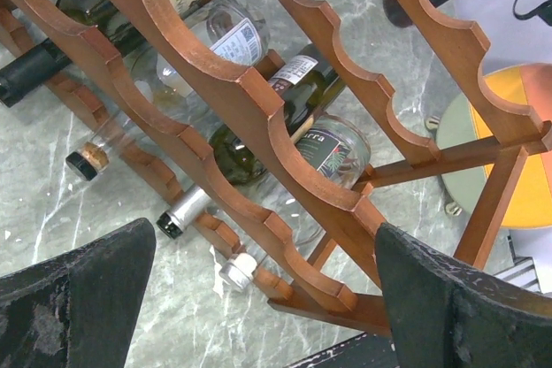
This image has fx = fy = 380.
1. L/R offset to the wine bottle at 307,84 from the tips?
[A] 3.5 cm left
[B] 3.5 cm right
B
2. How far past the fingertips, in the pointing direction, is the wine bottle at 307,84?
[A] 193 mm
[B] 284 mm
B
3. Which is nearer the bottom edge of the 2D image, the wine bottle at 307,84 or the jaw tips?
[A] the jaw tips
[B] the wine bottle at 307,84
A
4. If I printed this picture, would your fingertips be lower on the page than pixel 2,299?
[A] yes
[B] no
B
